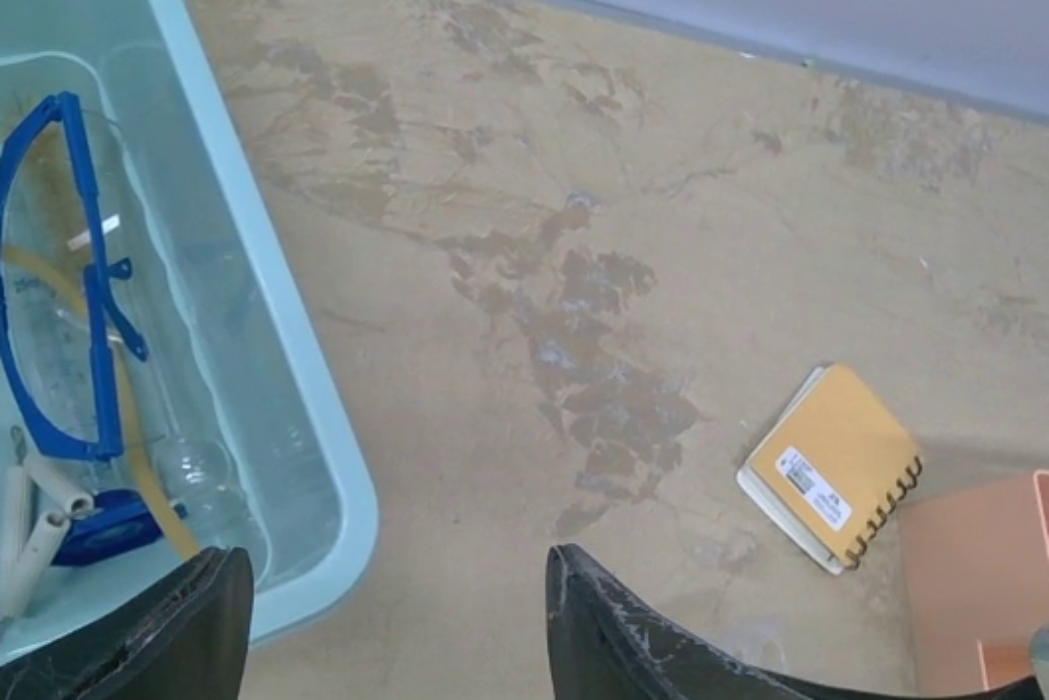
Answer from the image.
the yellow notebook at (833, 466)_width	3 in
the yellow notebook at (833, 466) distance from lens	19 in
